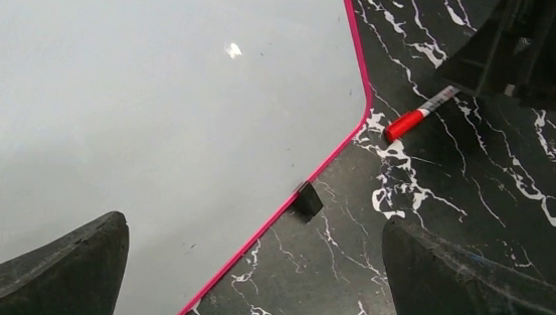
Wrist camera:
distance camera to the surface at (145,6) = 214 mm
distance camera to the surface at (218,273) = 329 mm
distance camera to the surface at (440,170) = 416 mm
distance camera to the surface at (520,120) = 446 mm
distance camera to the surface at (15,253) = 213 mm
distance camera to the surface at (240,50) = 265 mm
